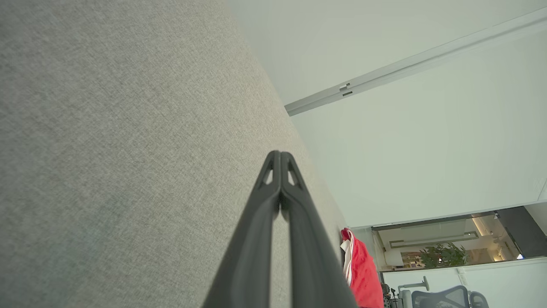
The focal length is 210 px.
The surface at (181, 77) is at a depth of 194 millimetres.
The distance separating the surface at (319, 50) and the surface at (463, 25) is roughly 397 millimetres.
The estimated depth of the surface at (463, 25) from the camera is 551 millimetres.
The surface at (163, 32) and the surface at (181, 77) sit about 43 millimetres from each other.
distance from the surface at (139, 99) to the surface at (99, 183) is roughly 66 millimetres
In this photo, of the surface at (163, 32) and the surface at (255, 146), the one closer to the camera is the surface at (163, 32).
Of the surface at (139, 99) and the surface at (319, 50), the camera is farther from the surface at (319, 50).
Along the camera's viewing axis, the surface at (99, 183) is 121 millimetres out.
